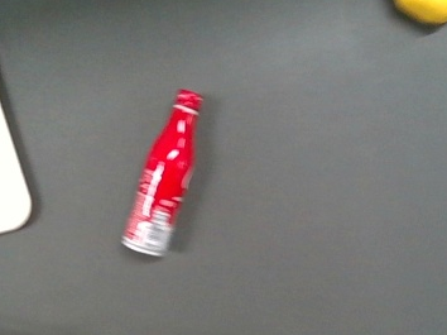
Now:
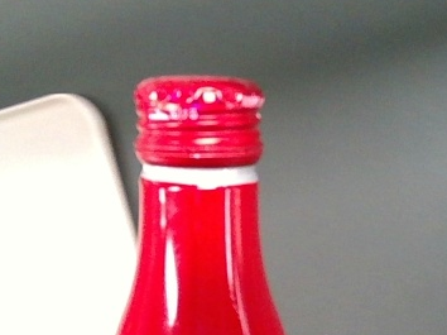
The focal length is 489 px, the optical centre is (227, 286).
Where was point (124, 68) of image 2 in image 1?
out of view
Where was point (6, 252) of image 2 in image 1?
out of view
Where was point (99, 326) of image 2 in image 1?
out of view
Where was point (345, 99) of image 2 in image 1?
[146, 8]
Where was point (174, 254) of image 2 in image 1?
out of view
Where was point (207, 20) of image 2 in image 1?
out of view
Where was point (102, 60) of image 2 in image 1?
out of view
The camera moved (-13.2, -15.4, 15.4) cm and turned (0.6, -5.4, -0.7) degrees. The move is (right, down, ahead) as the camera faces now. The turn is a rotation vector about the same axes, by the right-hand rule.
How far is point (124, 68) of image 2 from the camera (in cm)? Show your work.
Same point in image 1: out of view, so can't triangulate
Depth ≈ 40.6 cm
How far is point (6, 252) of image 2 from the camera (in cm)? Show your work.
Same point in image 1: out of view, so can't triangulate
Depth ≈ 44.7 cm
